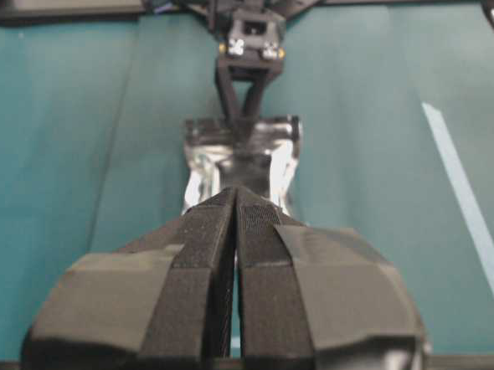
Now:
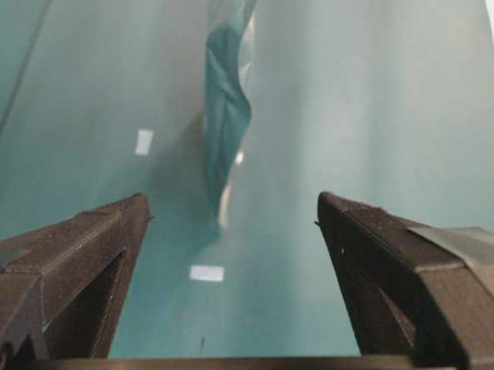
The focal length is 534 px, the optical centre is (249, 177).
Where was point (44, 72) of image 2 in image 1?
[98, 216]
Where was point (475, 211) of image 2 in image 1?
[428, 259]
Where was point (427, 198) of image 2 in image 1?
[390, 257]
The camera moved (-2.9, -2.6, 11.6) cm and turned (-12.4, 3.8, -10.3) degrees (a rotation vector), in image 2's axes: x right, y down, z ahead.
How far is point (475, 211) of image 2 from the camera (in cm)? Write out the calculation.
Same point in image 1: (428, 259)
Lens distortion: small
With the camera's turn undone = (428, 259) rotated by (12.4, -3.8, 10.3) degrees = (380, 169)
Parallax in x = 380 - 475 = -95 px
Pixels from centre = 380 - 249 = 131 px
Depth = (focal length * move right - pixels from centre * move ahead) / parallax = (534 * (-2.9) - 131 * 11.6) / (-95) = (-1548.6 - 1519.6) / (-95) = -3068.2 / (-95) = 32.3 cm
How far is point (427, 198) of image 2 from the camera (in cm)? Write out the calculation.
Same point in image 1: (390, 257)
Lens distortion: small
With the camera's turn undone = (390, 257) rotated by (12.4, -3.8, 10.3) degrees = (345, 161)
Parallax in x = 345 - 427 = -82 px
Pixels from centre = 345 - 249 = 96 px
Depth = (focal length * move right - pixels from centre * move ahead) / parallax = (534 * (-2.9) - 96 * 11.6) / (-82) = (-1548.6 - 1113.6) / (-82) = -2662.2 / (-82) = 32.5 cm
